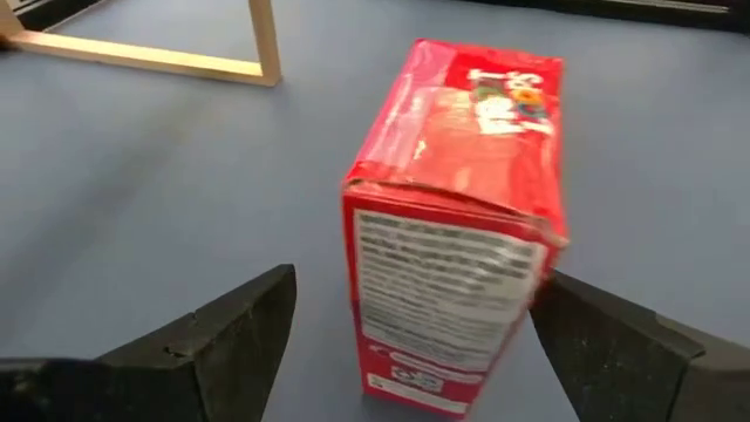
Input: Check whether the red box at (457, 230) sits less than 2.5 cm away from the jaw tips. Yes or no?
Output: No.
